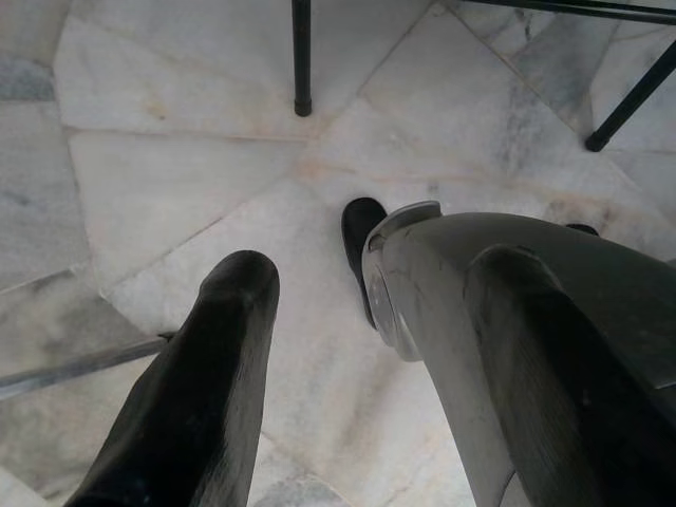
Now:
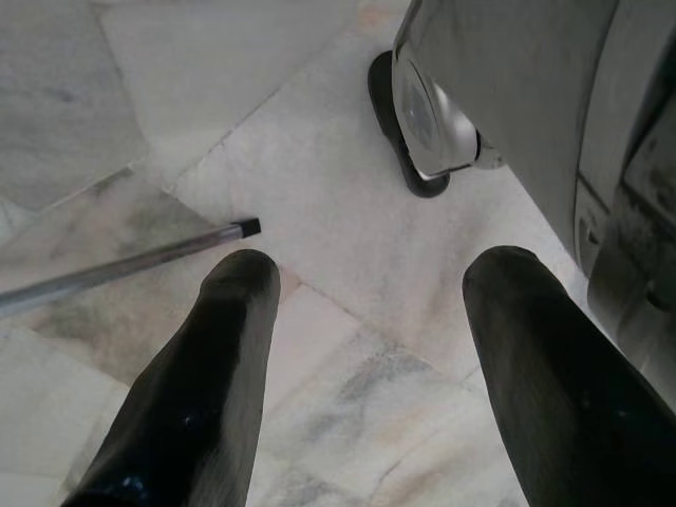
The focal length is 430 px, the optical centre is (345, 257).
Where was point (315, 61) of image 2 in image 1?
[256, 199]
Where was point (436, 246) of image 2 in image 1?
[353, 378]
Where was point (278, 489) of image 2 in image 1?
out of view
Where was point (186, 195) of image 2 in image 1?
[120, 302]
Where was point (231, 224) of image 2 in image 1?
[159, 336]
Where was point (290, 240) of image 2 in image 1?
hidden
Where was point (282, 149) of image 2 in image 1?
hidden
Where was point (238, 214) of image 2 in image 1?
[167, 326]
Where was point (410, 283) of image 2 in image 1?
[325, 411]
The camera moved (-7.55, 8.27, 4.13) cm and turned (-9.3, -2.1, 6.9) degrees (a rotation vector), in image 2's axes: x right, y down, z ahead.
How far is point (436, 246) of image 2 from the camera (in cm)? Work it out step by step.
Same point in image 1: (353, 378)
Lens distortion: small
Without the rotation = (353, 378) rotated by (9.3, 2.1, -6.9) degrees = (378, 303)
Disparity in x = 378 - 436 = -58 px
Pixels from centre = 378 - 345 = 33 px
Depth = (focal length * move right - pixels from centre * move ahead) / disparity = (430 * (-7.55) - 33 * 4.13) / (-58) = (-3246.5 - 136.29) / (-58) = -3382.79 / (-58) = 58.3 cm
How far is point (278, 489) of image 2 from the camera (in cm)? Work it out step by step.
Same point in image 1: out of view, so can't triangulate
Estimated depth: about 69.8 cm
